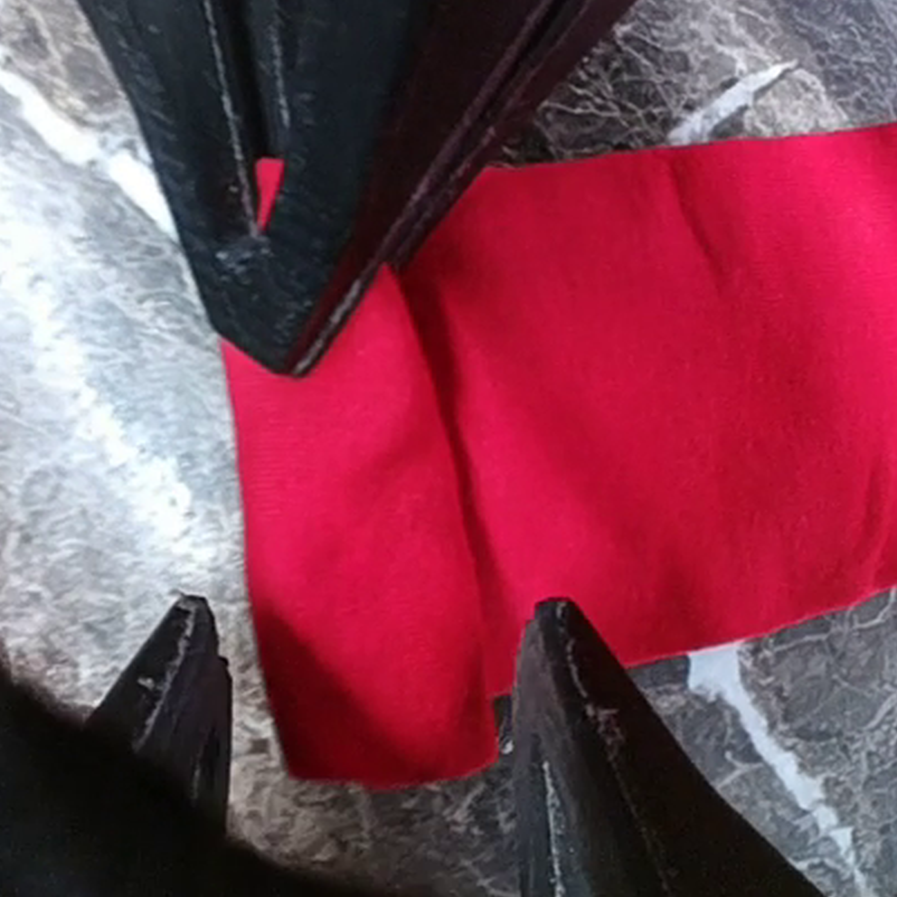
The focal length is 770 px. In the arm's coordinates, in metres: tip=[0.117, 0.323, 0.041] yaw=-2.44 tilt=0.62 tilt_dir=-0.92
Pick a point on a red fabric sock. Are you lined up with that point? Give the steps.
Red fabric sock: pixel (712, 392)
Spot straight below the gripper: (371, 613)
Offset right in the image ~ 0.053 m
Offset up in the image ~ 0.027 m
Image right, in the arm's axes = (cos(yaw), sin(yaw)) = (cos(-2.44), sin(-2.44)) = (-0.764, -0.645)
Image up, in the arm's axes = (-sin(yaw), cos(yaw)) = (0.645, -0.764)
Move = offset right * image right + offset up * image up = 0.053 * (-0.764, -0.645) + 0.027 * (0.645, -0.764) = (-0.023, -0.055) m
Goal = tip + move = (0.117, 0.323) + (-0.023, -0.055) = (0.094, 0.268) m
Distance to move = sqrt((-0.023)**2 + (-0.055)**2) = 0.060 m
Lined up (within 0.02 m)? 0.060 >= 0.02, so no
